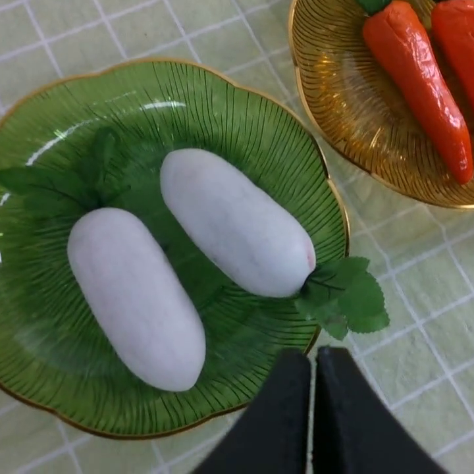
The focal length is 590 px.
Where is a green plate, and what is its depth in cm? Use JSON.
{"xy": [169, 104], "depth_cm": 41.7}
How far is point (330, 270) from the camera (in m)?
0.37
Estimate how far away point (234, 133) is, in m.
0.43
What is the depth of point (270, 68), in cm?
46.0
